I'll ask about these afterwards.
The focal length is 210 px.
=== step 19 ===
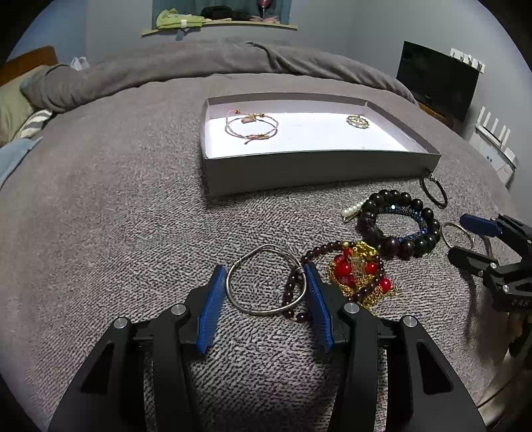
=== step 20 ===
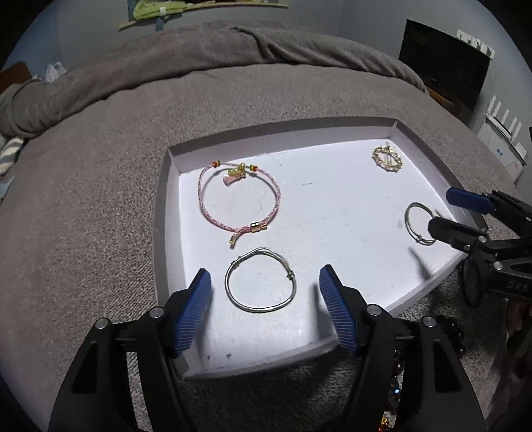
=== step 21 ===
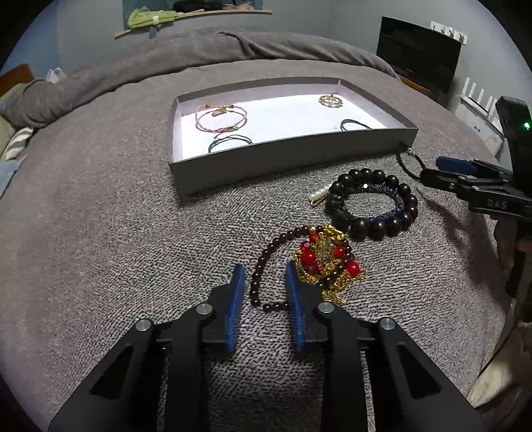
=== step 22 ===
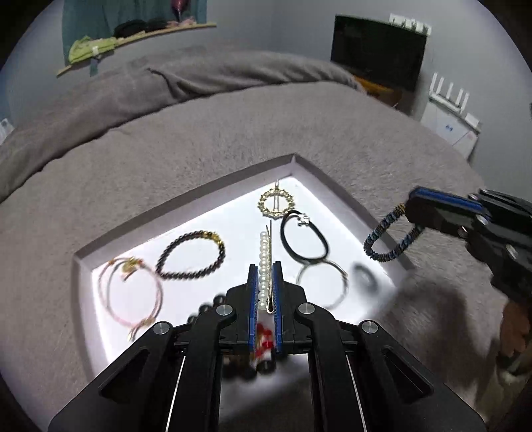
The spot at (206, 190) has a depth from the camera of 20.8 cm.
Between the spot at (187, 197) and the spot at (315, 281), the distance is 15.0 cm.
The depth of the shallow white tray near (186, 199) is 20.0 cm.
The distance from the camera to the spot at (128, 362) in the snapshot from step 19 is 4.6 cm.
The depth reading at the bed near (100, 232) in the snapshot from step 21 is 13.9 cm.
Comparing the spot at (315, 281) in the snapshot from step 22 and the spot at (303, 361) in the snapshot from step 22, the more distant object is the spot at (315, 281) in the snapshot from step 22.
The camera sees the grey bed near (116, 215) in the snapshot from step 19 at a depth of 14.3 cm.
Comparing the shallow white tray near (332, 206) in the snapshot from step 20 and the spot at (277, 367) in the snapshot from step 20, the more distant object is the shallow white tray near (332, 206) in the snapshot from step 20.
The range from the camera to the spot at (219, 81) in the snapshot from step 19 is 47.5 cm.
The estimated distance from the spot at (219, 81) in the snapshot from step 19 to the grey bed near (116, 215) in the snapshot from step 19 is 51.4 cm.
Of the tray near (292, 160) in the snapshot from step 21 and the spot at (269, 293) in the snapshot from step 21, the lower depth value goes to the spot at (269, 293) in the snapshot from step 21.
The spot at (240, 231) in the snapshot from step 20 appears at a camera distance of 15.8 cm.
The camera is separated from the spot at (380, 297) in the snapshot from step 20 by 12.7 cm.
